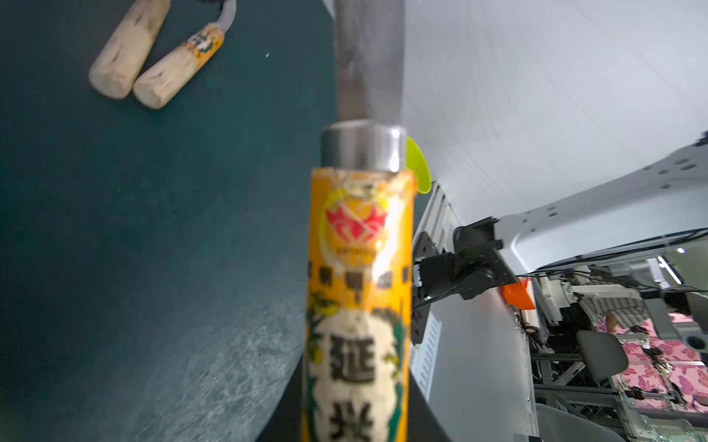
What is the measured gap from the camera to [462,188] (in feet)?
2.046

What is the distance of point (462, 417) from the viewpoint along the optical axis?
39.1cm

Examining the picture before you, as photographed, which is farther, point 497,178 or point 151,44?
point 497,178

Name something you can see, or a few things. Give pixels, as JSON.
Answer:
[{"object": "small sickle", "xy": [360, 267]}]

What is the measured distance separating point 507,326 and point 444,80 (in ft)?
2.057

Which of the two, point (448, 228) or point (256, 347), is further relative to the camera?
point (448, 228)

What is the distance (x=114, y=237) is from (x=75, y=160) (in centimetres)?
5.4

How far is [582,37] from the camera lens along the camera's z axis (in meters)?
0.415

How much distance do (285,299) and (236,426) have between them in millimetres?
93

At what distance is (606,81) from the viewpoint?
428 mm

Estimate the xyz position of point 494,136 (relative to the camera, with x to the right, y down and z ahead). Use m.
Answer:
(0.311, -0.161, 0.538)

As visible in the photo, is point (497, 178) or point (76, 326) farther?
point (497, 178)

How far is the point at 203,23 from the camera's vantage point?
27.3cm

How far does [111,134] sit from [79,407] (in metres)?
0.165

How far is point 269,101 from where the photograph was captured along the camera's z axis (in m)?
0.310

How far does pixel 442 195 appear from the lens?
635mm

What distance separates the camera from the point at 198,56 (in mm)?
233

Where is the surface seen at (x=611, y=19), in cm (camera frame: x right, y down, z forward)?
(41.5, -29.3, 39.3)
